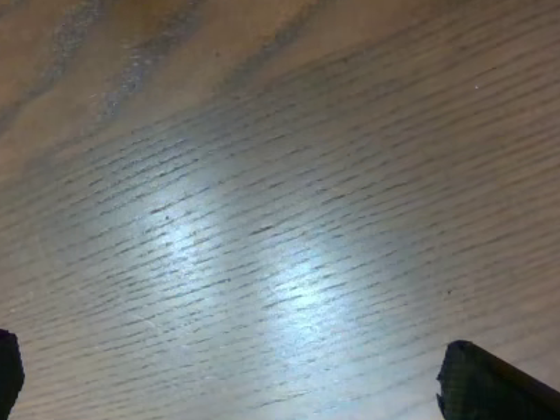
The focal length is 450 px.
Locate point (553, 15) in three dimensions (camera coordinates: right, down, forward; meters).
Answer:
(0.077, -0.055, 0.136)

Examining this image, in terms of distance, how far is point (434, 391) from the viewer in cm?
20.9

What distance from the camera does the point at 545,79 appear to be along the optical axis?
0.474ft

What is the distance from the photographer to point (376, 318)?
18.9cm

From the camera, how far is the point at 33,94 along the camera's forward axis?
0.142m

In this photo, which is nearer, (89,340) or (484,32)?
(484,32)

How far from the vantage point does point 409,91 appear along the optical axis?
14.5 cm

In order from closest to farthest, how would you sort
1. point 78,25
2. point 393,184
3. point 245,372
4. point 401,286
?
point 78,25
point 393,184
point 401,286
point 245,372

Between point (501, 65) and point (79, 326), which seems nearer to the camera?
point (501, 65)

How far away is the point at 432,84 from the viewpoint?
0.144 m

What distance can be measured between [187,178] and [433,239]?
0.092 meters

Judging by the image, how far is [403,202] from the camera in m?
0.164

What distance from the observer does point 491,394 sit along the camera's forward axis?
8.4 centimetres

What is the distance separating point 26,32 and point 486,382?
0.154 metres

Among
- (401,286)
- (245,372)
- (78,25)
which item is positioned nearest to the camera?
(78,25)

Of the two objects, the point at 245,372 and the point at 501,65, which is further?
the point at 245,372

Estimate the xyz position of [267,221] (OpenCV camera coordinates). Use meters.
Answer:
(-0.005, 0.004, 0.167)

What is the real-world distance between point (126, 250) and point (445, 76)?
0.421 feet

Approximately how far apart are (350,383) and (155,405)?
9.5 cm

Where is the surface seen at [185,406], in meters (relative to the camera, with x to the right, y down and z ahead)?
(-0.046, 0.096, 0.216)

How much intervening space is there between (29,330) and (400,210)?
168mm

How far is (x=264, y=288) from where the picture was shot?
18.1 centimetres

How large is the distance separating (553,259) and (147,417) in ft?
0.632
